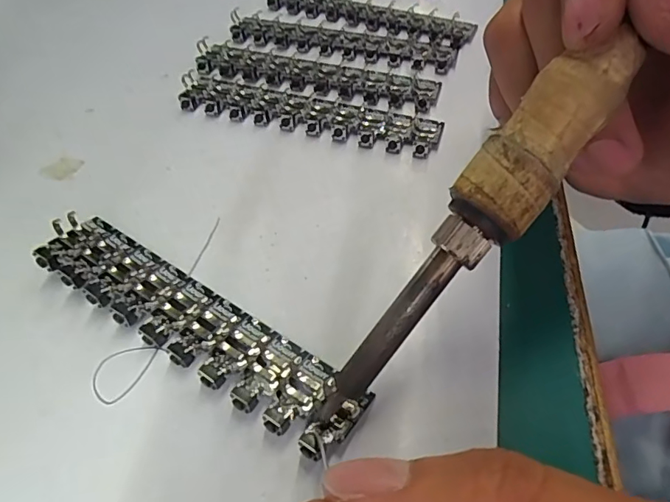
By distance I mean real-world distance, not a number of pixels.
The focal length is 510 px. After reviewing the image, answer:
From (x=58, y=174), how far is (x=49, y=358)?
7.8cm

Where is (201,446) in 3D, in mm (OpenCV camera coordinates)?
(-33, 49, 130)

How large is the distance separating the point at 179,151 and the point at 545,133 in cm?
14.1

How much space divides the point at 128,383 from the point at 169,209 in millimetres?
67

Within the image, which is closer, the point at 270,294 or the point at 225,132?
the point at 270,294

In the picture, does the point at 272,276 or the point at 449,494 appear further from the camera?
the point at 272,276

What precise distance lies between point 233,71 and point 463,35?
0.111m

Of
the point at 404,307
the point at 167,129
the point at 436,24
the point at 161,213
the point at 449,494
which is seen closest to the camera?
the point at 449,494

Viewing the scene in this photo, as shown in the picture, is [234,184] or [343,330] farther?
[234,184]

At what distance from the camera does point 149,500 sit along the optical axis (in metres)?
0.122

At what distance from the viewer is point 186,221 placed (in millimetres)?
181

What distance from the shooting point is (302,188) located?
0.189 meters

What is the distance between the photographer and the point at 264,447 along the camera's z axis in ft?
0.428

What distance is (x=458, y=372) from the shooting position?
5.59 inches

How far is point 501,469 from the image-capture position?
84mm

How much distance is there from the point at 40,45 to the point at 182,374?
0.276 m

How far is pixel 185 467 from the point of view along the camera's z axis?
0.127 meters

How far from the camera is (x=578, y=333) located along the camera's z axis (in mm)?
150

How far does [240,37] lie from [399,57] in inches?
3.02

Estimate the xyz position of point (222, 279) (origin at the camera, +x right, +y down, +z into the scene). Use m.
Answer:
(-0.035, 0.009, 0.163)

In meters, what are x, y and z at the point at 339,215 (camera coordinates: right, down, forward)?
(0.002, -0.013, 0.180)

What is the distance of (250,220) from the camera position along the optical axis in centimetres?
18.0

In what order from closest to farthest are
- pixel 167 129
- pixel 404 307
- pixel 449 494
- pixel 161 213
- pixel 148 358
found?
pixel 449 494 → pixel 404 307 → pixel 148 358 → pixel 161 213 → pixel 167 129
